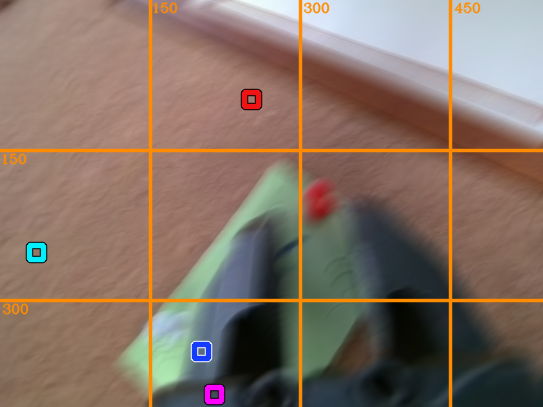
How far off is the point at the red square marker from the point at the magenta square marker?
121 mm
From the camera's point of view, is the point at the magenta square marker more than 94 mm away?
No
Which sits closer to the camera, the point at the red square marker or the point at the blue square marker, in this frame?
The point at the blue square marker
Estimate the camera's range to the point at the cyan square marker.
124 mm
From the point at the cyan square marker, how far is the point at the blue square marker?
97 mm
